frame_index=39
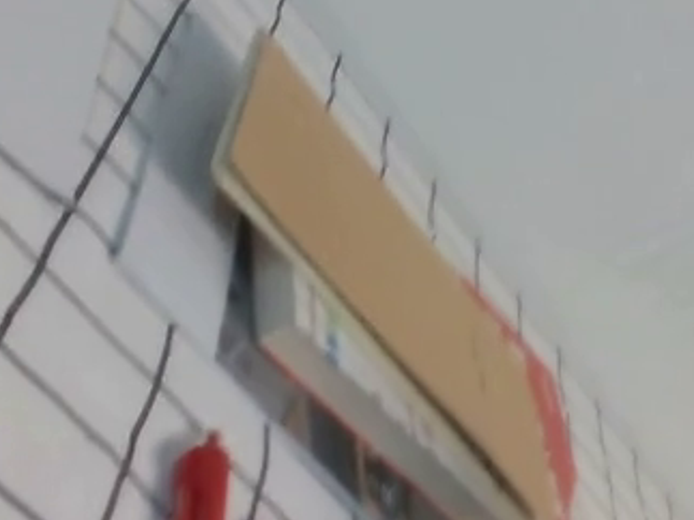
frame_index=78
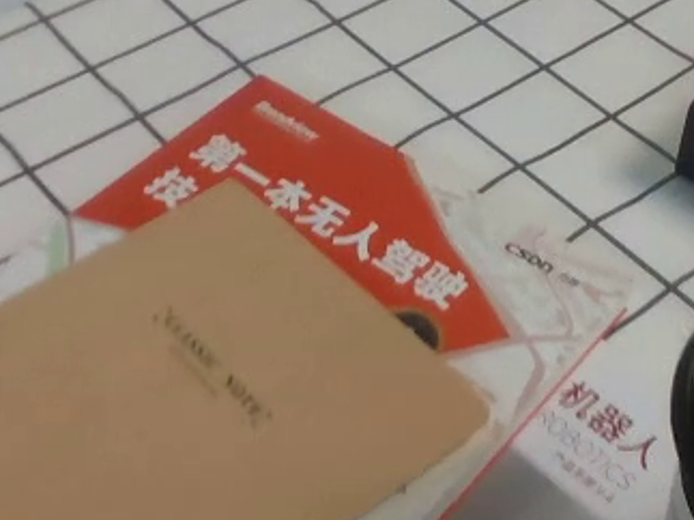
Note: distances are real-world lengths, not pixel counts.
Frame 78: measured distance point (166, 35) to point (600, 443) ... 0.29 metres
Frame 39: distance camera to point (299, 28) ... 0.73 metres
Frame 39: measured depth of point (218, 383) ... 0.42 metres
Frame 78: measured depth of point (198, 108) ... 0.55 metres
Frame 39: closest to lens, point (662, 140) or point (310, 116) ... point (310, 116)
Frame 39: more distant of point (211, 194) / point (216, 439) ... point (211, 194)
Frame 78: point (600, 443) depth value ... 0.41 metres
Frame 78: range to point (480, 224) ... 0.46 metres
